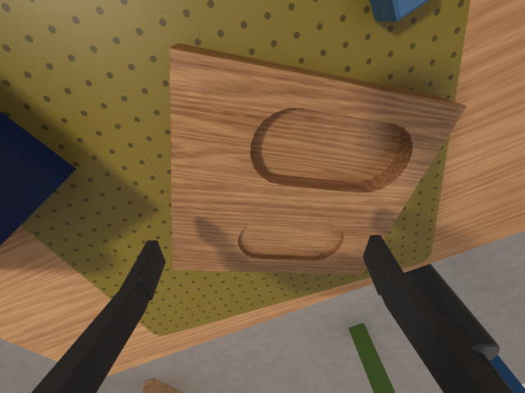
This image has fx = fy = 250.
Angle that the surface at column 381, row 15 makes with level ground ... 90 deg
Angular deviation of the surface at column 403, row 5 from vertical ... 89 deg
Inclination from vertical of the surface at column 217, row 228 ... 90 deg
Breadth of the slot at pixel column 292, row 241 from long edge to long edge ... 4cm
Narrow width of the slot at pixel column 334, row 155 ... 5cm
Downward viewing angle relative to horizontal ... 54 deg
